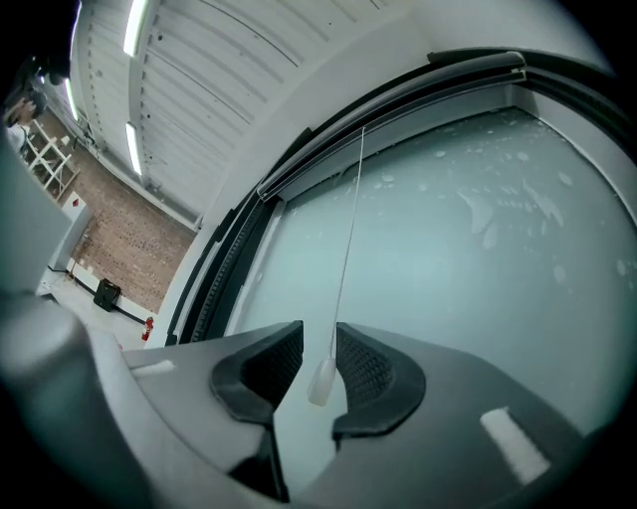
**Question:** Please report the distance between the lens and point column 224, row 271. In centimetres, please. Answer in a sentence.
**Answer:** The estimated depth of point column 224, row 271 from the camera is 43.8 cm.

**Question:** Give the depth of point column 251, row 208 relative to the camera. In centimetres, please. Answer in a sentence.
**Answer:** The camera is separated from point column 251, row 208 by 58.0 cm.

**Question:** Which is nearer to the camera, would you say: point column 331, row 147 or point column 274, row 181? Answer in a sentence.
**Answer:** In this photo, of point column 331, row 147 and point column 274, row 181, the one closer to the camera is point column 331, row 147.

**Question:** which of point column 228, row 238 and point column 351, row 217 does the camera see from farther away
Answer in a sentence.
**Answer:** As for point column 228, row 238 and point column 351, row 217, the farther away is point column 228, row 238.

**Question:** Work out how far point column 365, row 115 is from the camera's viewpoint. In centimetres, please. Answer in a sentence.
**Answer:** The scene depth at point column 365, row 115 is 26.6 cm.

